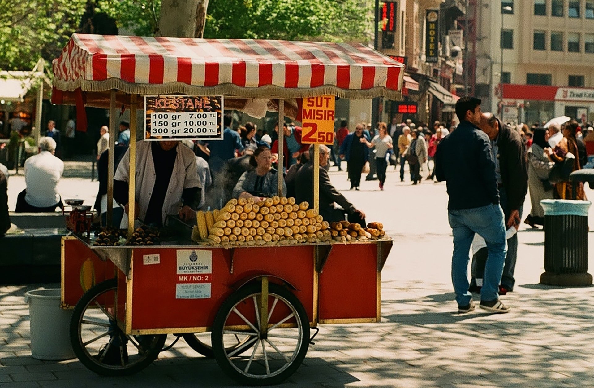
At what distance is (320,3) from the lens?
39.8 m

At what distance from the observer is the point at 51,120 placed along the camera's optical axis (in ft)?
144

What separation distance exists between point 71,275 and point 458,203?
11.8ft

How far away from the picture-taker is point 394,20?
52.9 meters

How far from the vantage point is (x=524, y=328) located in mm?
8688

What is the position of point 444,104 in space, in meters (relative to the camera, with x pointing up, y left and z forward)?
(6.12, -10.16, 71.19)

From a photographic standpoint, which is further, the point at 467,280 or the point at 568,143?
the point at 568,143

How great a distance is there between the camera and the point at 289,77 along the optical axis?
21.5 ft

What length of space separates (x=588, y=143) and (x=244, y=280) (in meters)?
16.0

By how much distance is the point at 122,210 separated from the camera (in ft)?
32.5

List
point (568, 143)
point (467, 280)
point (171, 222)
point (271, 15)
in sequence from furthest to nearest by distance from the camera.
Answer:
point (271, 15)
point (568, 143)
point (467, 280)
point (171, 222)

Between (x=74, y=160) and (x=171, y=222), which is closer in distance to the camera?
(x=171, y=222)

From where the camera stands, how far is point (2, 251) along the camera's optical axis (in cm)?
1049

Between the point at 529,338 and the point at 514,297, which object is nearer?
the point at 529,338

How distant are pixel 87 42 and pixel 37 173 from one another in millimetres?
6391

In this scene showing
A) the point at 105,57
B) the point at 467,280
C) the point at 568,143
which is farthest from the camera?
the point at 568,143

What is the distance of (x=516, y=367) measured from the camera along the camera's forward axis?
7.21 meters

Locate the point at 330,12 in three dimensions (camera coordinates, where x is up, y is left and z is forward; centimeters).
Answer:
(701, -131, 4000)

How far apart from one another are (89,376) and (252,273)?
1.27 metres

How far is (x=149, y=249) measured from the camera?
646 centimetres

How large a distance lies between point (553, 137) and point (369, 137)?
608 inches

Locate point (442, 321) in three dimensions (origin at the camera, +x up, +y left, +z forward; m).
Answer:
(-1.10, -1.26, 8.98)

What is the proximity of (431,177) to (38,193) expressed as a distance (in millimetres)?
19753
